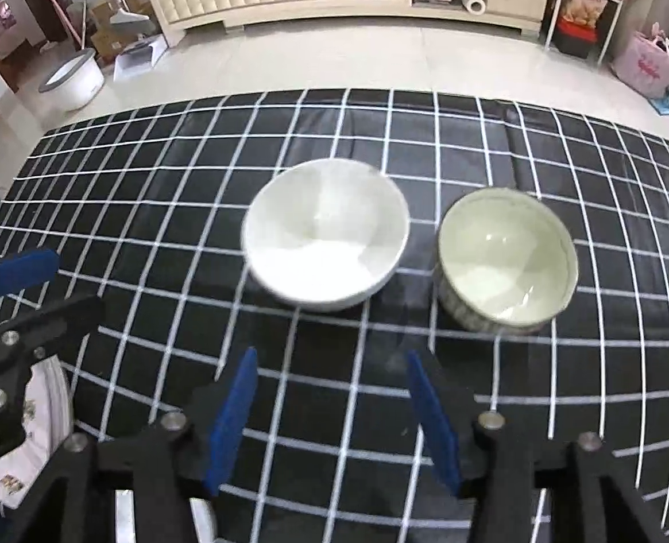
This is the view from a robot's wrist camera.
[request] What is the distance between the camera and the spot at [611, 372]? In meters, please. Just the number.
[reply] 0.211
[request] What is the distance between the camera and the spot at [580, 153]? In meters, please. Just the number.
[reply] 0.302
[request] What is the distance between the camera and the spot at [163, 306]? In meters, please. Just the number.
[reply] 0.276
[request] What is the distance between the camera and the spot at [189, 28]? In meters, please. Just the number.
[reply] 1.369
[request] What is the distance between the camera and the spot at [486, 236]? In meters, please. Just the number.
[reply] 0.250
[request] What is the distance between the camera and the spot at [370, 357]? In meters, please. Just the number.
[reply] 0.243
